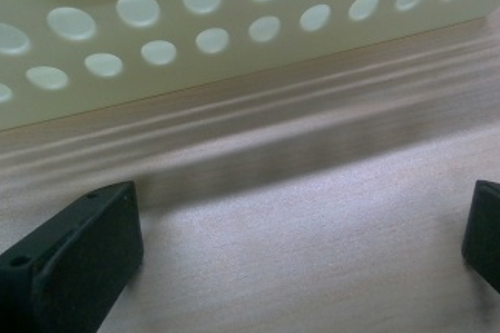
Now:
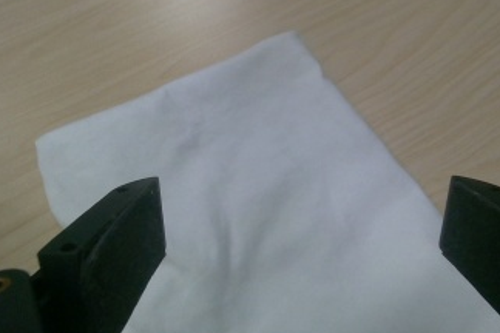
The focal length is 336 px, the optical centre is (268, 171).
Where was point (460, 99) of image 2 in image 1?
out of view
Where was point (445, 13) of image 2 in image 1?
out of view
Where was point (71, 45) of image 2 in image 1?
out of view
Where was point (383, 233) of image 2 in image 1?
out of view
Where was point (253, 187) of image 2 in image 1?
out of view
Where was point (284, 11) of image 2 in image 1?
out of view
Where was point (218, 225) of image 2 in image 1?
out of view
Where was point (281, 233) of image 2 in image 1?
out of view
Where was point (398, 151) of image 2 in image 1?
out of view
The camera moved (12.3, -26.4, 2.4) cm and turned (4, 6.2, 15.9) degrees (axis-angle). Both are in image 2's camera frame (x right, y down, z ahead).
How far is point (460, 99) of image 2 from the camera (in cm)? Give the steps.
In image 1: out of view, so can't triangulate
Depth by eye ≈ 21.9 cm
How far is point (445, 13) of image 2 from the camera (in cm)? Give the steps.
In image 1: out of view, so can't triangulate
Depth by eye ≈ 25.0 cm
